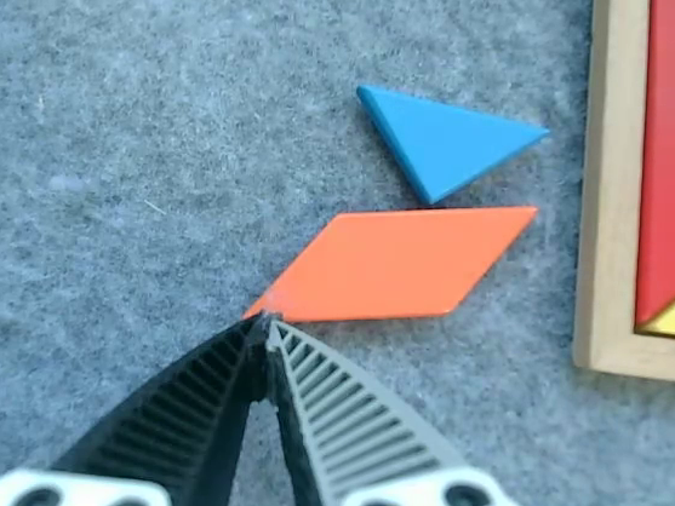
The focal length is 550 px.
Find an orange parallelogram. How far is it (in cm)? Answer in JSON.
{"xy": [399, 265], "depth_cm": 12.7}
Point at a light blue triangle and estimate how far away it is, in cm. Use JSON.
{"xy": [446, 144], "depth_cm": 13.0}
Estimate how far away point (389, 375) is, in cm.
13.4
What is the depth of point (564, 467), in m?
0.132
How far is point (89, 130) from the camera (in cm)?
14.0
